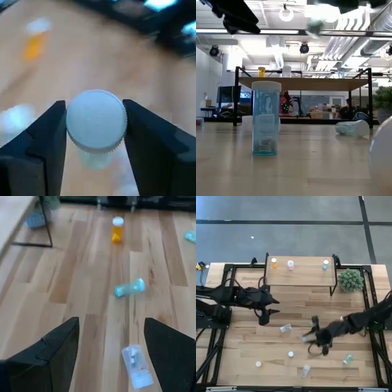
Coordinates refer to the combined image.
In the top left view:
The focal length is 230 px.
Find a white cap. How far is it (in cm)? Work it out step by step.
Location: (96, 118)
Edge pixels: (96, 90), (96, 153)
Apparent size = 153 − 90 = 63 px
Actual size ≈ 2.5 cm
Depth = focal length × actual size ÷ apparent size = 230 × 2.5 ÷ 63 = 9.1 cm
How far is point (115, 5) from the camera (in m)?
0.576
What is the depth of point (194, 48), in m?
0.549
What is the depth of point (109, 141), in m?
0.088
